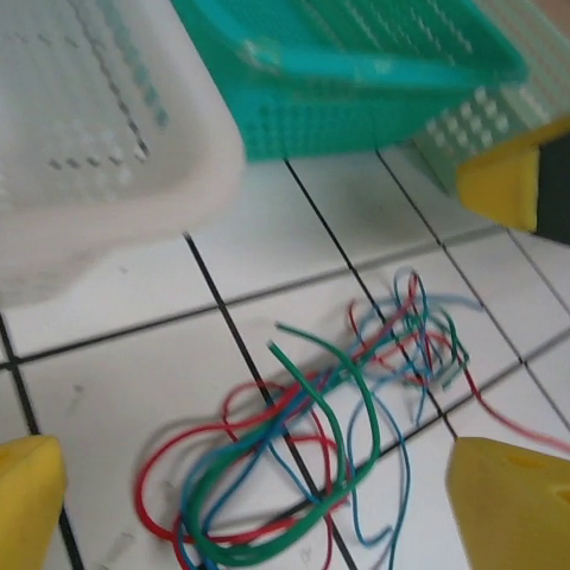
Query: Starting from the centre of the picture, which direction leads toward the white basket at column 50, row 133, right or left?
Result: left
Query: If someone looks at this photo as it is, which side, right or left, should they search for the white basket at column 50, row 133?
Result: left
